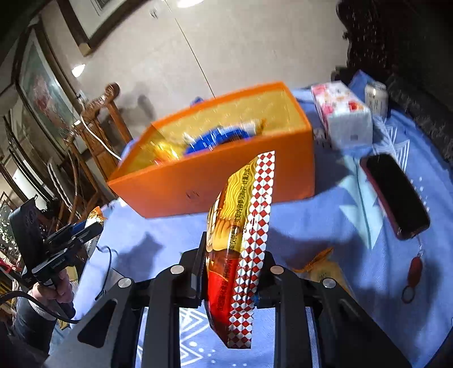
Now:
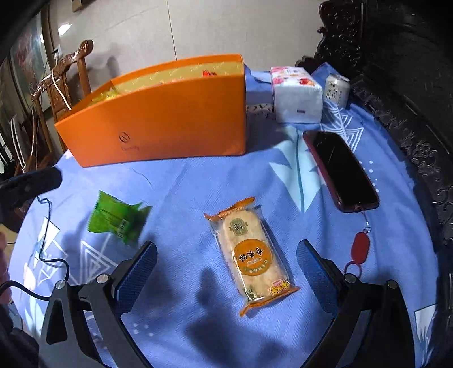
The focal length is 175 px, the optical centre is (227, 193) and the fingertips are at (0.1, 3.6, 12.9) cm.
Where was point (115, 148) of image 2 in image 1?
[183, 203]
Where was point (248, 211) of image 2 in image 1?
[329, 261]
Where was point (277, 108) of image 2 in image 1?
[331, 137]
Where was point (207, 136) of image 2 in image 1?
[279, 187]
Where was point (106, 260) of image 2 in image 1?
[196, 314]
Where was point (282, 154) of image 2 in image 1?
[348, 193]
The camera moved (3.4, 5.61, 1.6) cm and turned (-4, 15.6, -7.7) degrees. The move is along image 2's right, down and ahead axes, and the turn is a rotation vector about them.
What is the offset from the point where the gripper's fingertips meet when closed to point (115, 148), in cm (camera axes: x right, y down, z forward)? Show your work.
Same point in image 1: (183, 203)
Lens distortion: too large to triangulate
Depth by eye ≈ 23.3 cm
Right of the camera ≈ -17.9 cm
Down from the camera ≈ -7.1 cm
Offset = (right, down, depth) − fingertips = (-17.9, -7.1, 23.3) − (0.1, 3.6, 12.9) = (-18.0, -10.7, 10.4) cm
If I closed now, would that point be between the fingertips? no
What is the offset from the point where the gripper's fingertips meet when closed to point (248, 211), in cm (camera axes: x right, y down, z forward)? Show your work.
Same point in image 1: (329, 261)
Lens distortion: too large to triangulate
Depth by eye ≈ 16.6 cm
Right of the camera = (x − centre x) × depth ÷ focal length = (248 − 227) × 16.6 ÷ 175 = 2.0 cm
Down from the camera = (y − centre y) × depth ÷ focal length = (211 − 193) × 16.6 ÷ 175 = 1.7 cm
Offset = (right, down, depth) − fingertips = (2.0, 1.7, 16.6) − (0.1, 3.6, 12.9) = (1.9, -1.9, 3.7) cm
If I closed now, would that point be between the fingertips? no
